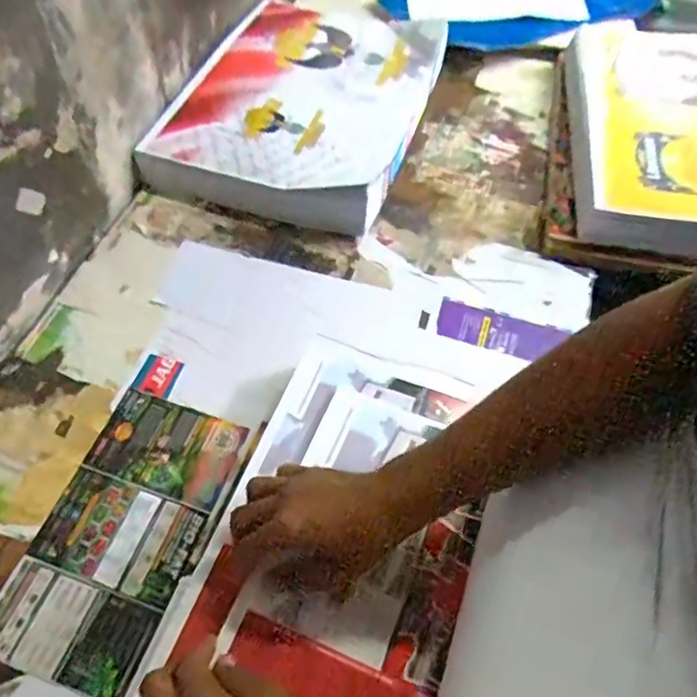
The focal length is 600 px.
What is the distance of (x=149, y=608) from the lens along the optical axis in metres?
0.53

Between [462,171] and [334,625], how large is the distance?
2.172 ft

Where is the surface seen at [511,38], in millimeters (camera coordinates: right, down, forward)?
(290, -551, 1079)

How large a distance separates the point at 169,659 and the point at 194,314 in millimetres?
392

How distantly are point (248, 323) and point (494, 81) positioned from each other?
66.4 cm

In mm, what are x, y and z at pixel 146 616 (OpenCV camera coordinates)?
(-181, 239, 526)

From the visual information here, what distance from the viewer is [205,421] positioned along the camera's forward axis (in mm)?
631

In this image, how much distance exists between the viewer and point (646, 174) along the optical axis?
777 mm

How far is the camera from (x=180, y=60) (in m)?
0.84

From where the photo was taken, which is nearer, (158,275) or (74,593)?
(74,593)

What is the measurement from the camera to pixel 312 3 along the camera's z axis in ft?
3.86

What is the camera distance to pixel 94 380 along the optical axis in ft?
2.13

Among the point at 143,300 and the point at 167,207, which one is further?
the point at 167,207

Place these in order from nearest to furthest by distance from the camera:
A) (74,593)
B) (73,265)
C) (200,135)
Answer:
1. (74,593)
2. (73,265)
3. (200,135)

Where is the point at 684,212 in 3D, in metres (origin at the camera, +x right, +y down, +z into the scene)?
(0.403, -0.162, 0.732)

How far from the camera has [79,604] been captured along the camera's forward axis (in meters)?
0.52

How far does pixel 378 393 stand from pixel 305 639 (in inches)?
9.21

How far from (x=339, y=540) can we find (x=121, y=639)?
8.70 inches

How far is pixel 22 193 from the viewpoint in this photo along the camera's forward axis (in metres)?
0.63

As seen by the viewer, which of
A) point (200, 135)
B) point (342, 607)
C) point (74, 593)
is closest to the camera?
point (342, 607)

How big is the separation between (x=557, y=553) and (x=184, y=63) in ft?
2.62

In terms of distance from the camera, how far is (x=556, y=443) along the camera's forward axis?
0.42 metres
